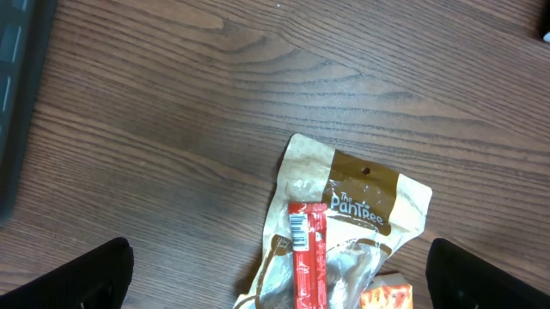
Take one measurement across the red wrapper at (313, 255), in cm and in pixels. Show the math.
True span ~ 2.8 cm
Endpoints: (293, 255), (325, 255)
Span in the image = 325 - 293 = 32 px
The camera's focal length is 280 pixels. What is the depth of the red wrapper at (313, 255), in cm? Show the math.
Depth = focal length * true span / span in the image = 280 * 2.8 / 32 = 24.5 cm
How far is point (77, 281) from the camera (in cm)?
6.9
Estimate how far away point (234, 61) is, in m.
0.250
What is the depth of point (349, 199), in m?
0.253
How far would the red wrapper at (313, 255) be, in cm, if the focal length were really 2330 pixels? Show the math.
Depth = focal length * true span / span in the image = 2330 * 2.8 / 32 = 203.9 cm
